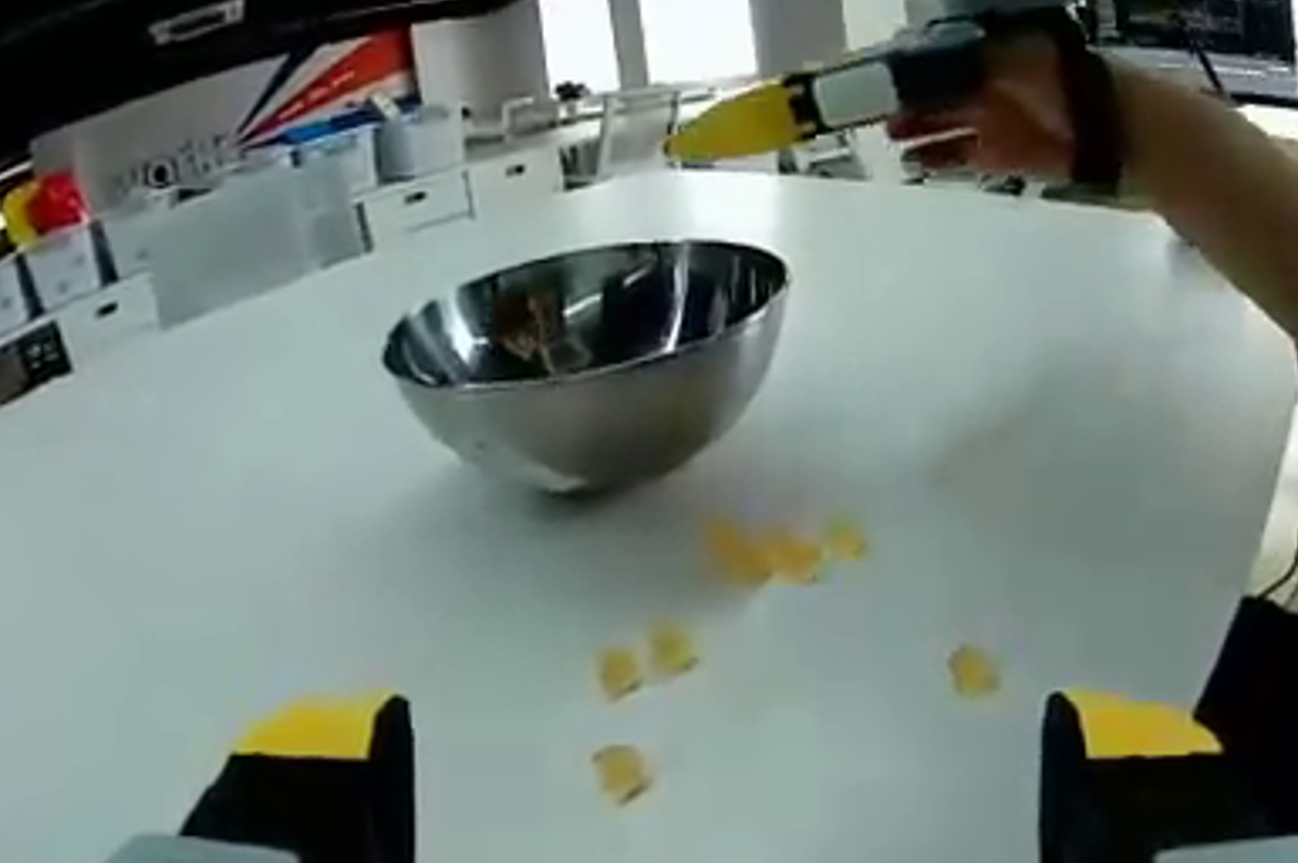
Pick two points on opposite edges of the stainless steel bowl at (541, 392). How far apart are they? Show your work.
Physical size: about 15.5 cm
Edge pixels: (408, 400), (774, 339)
Size in the image = sqrt((774 - 408)^2 + (400 - 339)^2) = 371 px
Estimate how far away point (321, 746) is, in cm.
8.2
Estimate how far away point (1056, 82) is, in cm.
26.2
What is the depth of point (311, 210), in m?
1.221
